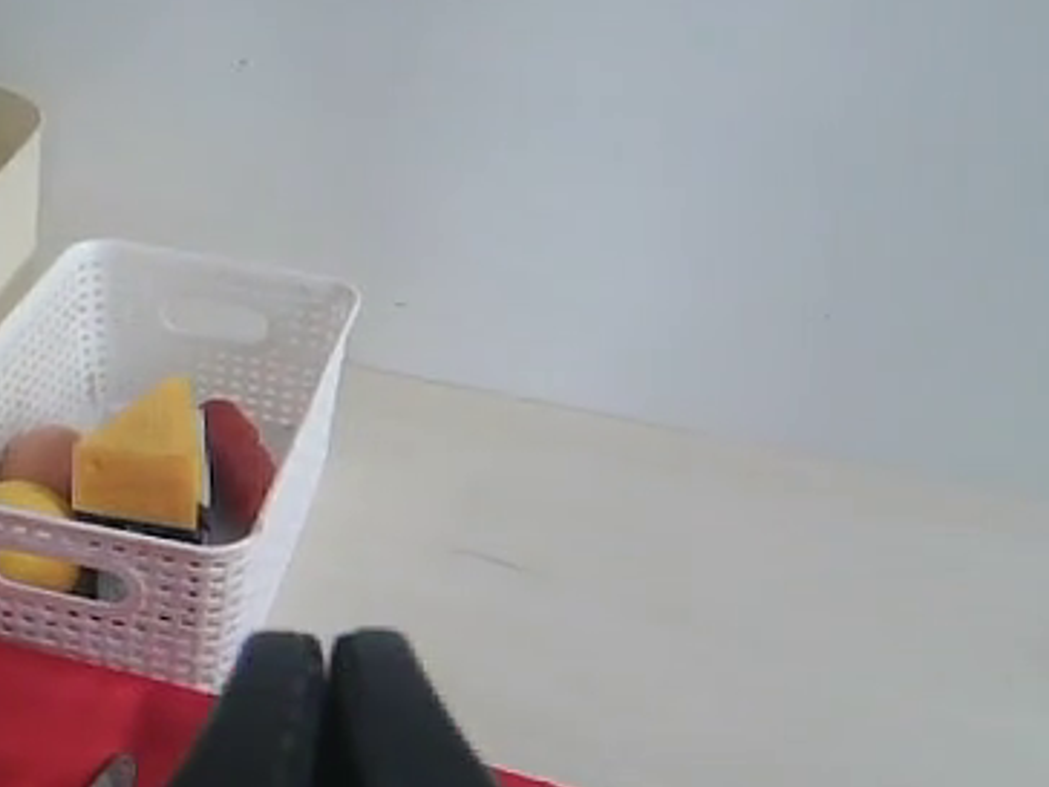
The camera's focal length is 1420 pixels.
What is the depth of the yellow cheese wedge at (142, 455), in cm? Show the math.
Physical span ≈ 5.1 cm
Opposite edges: (73, 455), (203, 455)
Apparent span = 203 − 73 = 130 px
Depth = focal length × physical span ÷ apparent span = 1420 × 5.1 ÷ 130 = 55.7 cm
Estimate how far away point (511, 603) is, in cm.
62.6
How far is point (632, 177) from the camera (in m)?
0.68
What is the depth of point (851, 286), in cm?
68.5
